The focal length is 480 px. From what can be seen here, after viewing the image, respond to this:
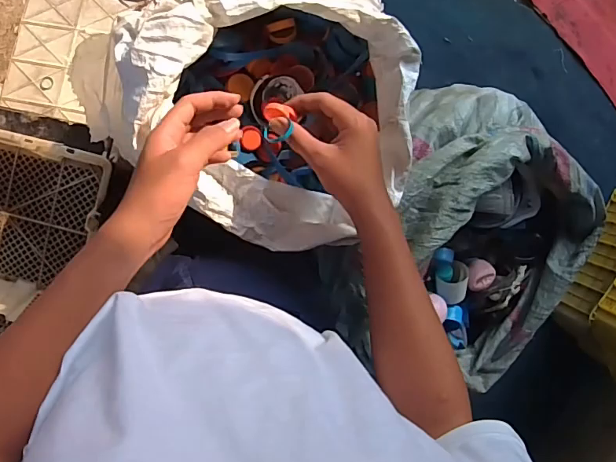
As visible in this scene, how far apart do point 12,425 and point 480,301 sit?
837 millimetres

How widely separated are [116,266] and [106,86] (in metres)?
0.261

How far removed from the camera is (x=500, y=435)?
0.364 metres

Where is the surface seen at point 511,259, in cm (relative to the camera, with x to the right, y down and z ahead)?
(41.3, 5.7, 90.7)

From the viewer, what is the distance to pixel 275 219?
0.553 meters

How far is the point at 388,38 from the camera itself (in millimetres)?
520

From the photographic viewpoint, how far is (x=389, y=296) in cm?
45.5

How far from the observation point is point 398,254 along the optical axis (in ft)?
1.520

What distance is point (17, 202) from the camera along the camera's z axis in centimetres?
87.4

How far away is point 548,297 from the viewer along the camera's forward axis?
0.848m

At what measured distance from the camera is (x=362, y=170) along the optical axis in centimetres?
46.6

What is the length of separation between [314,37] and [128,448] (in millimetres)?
556

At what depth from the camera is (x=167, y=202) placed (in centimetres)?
36.5

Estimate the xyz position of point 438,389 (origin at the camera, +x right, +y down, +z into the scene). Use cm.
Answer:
(12.8, 14.4, 42.4)

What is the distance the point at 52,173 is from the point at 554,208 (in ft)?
3.279

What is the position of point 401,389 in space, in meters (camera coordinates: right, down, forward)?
(0.093, 0.146, 0.434)
